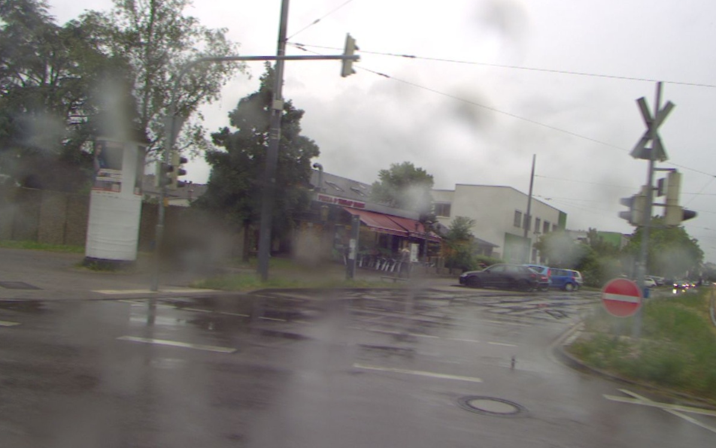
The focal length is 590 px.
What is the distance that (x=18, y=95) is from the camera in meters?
54.2

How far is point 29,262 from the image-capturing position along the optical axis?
1757 centimetres

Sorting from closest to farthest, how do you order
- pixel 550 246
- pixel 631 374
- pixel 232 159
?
pixel 631 374 → pixel 232 159 → pixel 550 246

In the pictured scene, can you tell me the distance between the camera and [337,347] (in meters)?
8.44

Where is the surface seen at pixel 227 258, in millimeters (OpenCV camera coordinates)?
(-6286, 1631, 28856)

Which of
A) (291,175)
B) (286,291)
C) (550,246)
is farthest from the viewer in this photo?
(550,246)

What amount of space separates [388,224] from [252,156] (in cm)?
1132

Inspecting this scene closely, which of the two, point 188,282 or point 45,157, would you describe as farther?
point 45,157

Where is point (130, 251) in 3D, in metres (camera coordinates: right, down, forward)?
(-6.93, 0.84, 18.24)

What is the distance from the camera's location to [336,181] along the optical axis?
5231cm

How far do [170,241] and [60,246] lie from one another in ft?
21.6

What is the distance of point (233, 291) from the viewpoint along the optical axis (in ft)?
50.4

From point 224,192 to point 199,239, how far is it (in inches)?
241

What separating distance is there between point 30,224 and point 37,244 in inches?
148

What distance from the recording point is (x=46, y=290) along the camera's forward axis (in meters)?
11.6

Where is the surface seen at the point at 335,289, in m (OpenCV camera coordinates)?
(-0.73, 2.06, 19.27)

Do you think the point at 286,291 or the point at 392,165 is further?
the point at 392,165

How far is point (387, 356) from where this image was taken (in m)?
7.91

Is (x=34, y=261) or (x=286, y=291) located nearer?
(x=286, y=291)

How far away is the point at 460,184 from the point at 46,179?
41.6 metres

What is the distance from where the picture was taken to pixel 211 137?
27522 mm

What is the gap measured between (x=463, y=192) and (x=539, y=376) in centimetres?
6019

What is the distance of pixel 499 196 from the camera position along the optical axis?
6465cm
